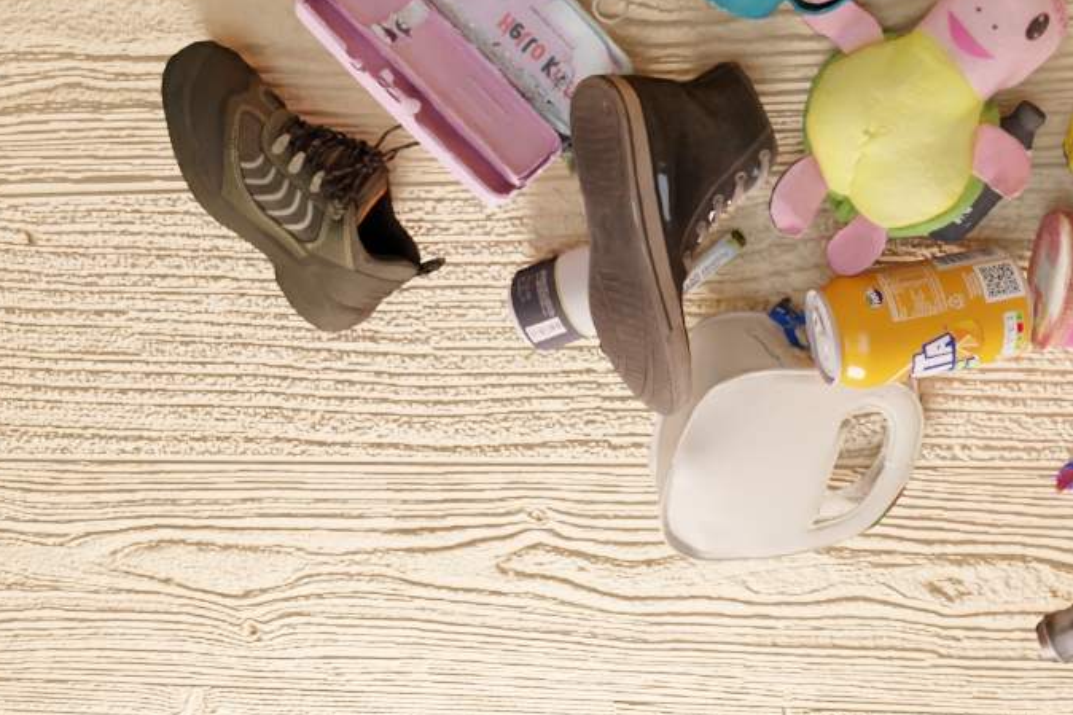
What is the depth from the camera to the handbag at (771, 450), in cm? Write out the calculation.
Edges: (652, 436), (923, 436)
Actual size parallel to the image plane ≈ 20.2 cm
Size in the image = 923 − 652 = 271 px
Focal length ≈ 1460 px
Depth = focal length × actual size ÷ size in the image = 1460 × 20.2 ÷ 271 = 108.8 cm
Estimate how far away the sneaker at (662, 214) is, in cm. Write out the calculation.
Edges: (635, 75), (671, 415)
Actual size parallel to the image plane ≈ 22.9 cm
Size in the image = √((671 − 635)² + (415 − 75)²) = 342 px
Depth = focal length × actual size ÷ size in the image = 1460 × 22.9 ÷ 342 = 97.8 cm
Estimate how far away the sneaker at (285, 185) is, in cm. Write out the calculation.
Edges: (178, 52), (394, 292)
Actual size parallel to the image plane ≈ 22.8 cm
Size in the image = √((394 − 178)² + (292 − 52)²) = 323 px
Depth = focal length × actual size ÷ size in the image = 1460 × 22.8 ÷ 323 = 103.1 cm
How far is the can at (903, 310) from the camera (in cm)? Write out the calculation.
Edges: (807, 340), (1030, 298)
Actual size parallel to the image plane ≈ 15.5 cm
Size in the image = √((1030 − 807)² + (340 − 298)²) = 227 px
Depth = focal length × actual size ÷ size in the image = 1460 × 15.5 ÷ 227 = 99.7 cm
